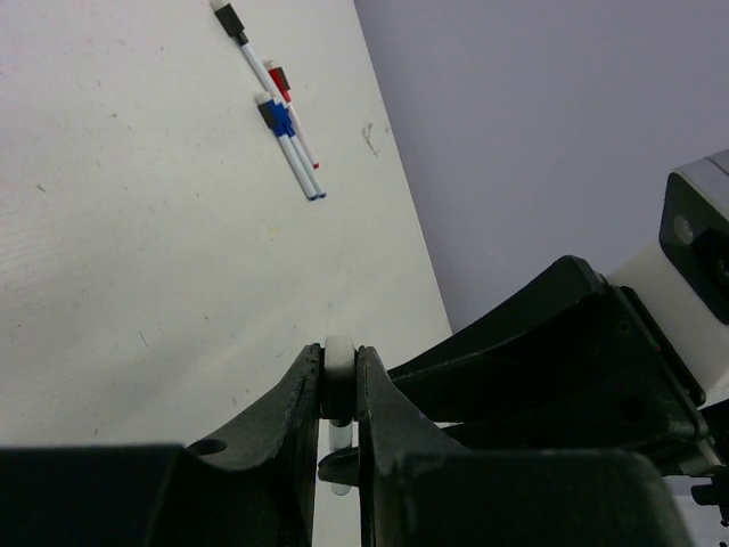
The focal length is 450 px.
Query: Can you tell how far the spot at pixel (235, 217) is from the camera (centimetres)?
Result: 36.5 cm.
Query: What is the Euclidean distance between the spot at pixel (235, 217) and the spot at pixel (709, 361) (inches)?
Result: 12.7 in.
